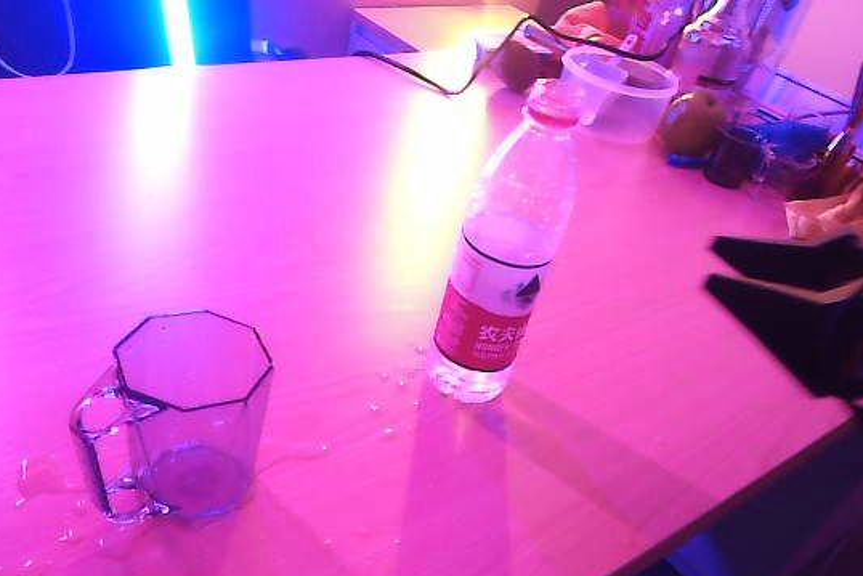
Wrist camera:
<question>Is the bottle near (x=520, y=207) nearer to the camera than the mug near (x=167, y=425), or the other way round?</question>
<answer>mug</answer>
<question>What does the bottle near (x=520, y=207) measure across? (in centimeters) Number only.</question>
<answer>6</answer>
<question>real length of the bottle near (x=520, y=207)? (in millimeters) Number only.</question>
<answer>230</answer>
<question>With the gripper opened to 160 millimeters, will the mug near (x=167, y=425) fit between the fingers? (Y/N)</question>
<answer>Y</answer>
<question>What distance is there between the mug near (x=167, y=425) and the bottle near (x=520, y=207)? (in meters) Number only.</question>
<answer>0.25</answer>
